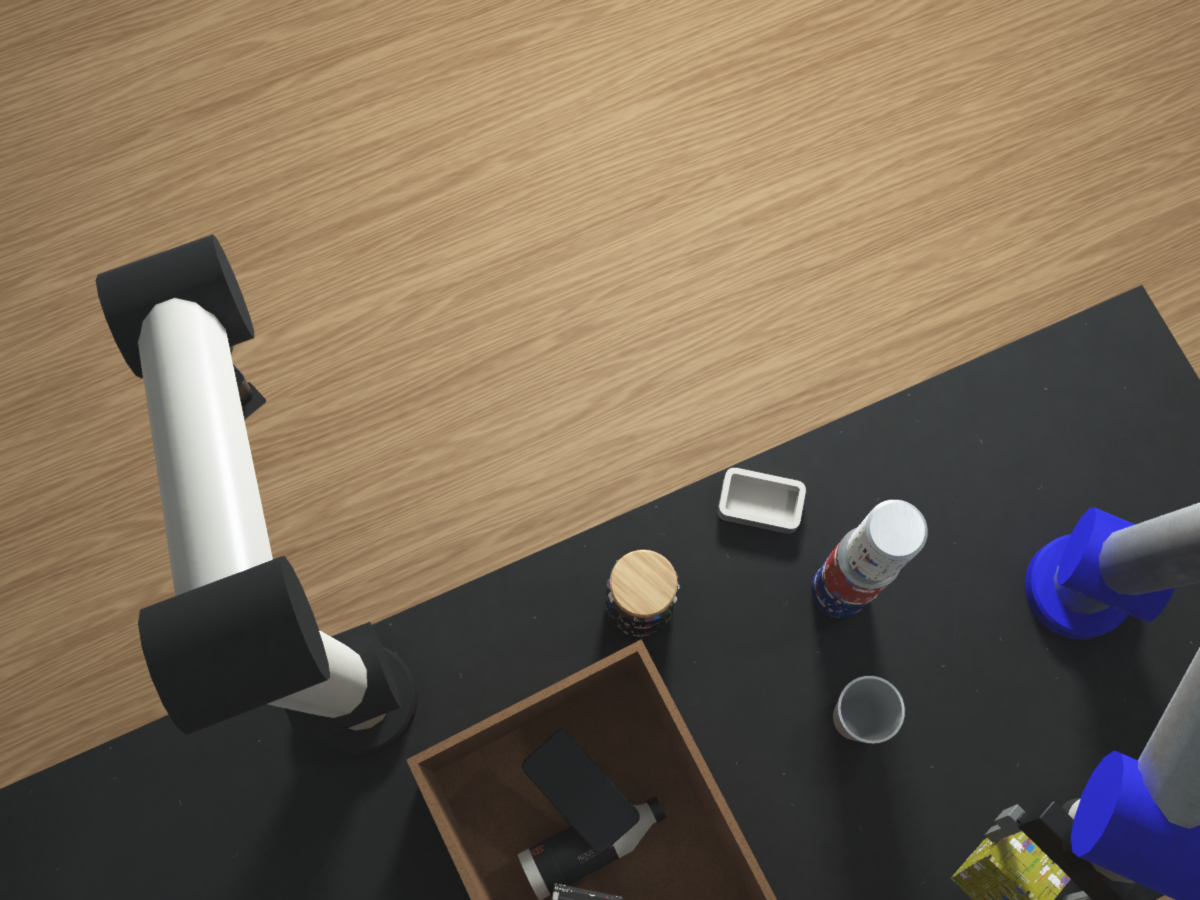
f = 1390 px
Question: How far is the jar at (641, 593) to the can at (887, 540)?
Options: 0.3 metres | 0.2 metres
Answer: 0.3 metres

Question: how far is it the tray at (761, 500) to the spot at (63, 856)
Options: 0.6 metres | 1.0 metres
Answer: 1.0 metres

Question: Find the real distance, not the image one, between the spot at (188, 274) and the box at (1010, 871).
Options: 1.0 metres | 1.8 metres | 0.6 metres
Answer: 1.0 metres

